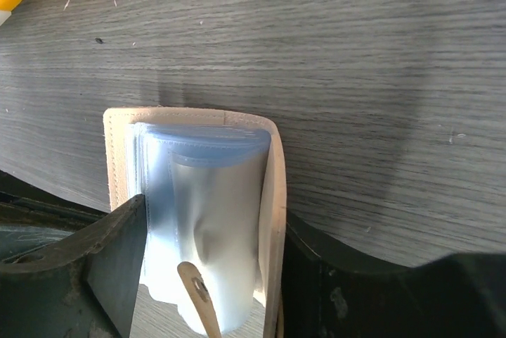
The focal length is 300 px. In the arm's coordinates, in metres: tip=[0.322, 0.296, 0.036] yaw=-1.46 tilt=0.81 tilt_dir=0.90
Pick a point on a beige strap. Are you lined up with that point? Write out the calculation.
Beige strap: at (197, 296)
Where the gripper would land if it went straight down: (205, 204)
Offset right in the picture ≈ 0.015 m (measured parallel to the ground, though from here the point appears left of the landing spot)
Offset up in the picture ≈ -0.031 m
Picture right, in the arm's axes = (cos(yaw), sin(yaw)) = (cos(-1.46), sin(-1.46)) = (0.111, -0.994)
Picture up, in the arm's axes = (-sin(yaw), cos(yaw)) = (0.994, 0.111)
Move = offset right × picture right + offset up × picture up = 0.015 × (0.111, -0.994) + (-0.031) × (0.994, 0.111) = (-0.029, -0.018) m
New position = tip + move = (0.322, 0.296) + (-0.029, -0.018) = (0.293, 0.278) m
Length of the move = √((-0.029)² + (-0.018)²) = 0.034 m
Lined up (within 0.02 m)? 0.034 ≥ 0.02, so no
